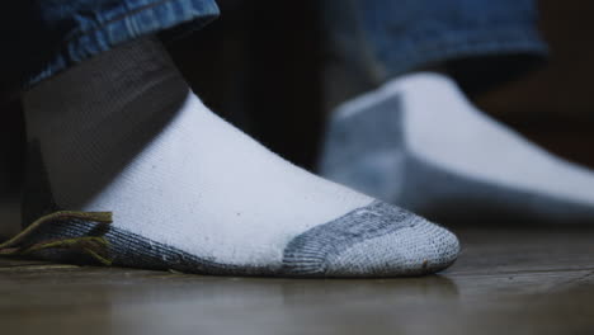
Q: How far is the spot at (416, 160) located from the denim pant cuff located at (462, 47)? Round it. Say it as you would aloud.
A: Thirteen centimetres.
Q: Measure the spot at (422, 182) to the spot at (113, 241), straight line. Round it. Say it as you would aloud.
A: Fifty-four centimetres.
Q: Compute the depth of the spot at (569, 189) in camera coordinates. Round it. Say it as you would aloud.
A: One hundred seventeen centimetres.
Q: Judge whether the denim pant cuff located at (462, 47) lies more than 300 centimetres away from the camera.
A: No.
